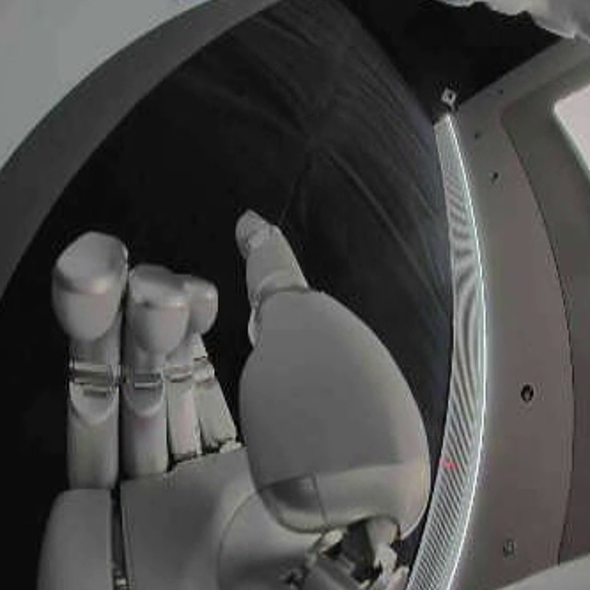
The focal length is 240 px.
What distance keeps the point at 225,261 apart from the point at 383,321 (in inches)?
26.39

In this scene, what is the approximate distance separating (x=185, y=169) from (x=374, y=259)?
78.1 cm

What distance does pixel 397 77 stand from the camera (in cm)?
196.0

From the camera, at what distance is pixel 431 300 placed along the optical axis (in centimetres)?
126.5

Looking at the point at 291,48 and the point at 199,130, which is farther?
the point at 291,48

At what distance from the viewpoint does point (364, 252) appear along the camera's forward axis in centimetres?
97.3

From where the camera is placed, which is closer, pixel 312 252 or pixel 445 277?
pixel 312 252

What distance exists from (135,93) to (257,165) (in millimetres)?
532

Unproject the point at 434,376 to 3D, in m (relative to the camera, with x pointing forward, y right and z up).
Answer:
(1.153, 0.755, -0.326)

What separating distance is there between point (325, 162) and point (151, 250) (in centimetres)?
74.4

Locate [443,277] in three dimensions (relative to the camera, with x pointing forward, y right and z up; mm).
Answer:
(1439, 977, 100)

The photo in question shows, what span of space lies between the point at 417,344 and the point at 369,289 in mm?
390

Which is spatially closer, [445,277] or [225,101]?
[225,101]

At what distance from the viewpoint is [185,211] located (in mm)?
562

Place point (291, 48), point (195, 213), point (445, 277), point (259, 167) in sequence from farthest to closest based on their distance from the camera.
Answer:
1. point (445, 277)
2. point (291, 48)
3. point (259, 167)
4. point (195, 213)

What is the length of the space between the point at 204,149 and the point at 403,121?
5.550 feet

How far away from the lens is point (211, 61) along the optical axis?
0.718 m

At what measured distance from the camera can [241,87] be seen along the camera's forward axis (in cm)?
77.3

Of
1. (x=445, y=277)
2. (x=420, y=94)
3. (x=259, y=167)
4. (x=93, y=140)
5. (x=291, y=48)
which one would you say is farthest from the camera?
(x=420, y=94)

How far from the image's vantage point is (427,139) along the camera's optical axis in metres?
1.942

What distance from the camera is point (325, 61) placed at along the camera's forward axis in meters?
1.187

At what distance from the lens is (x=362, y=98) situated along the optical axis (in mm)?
1323

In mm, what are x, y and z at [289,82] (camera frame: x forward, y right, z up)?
(944, 12, 773)
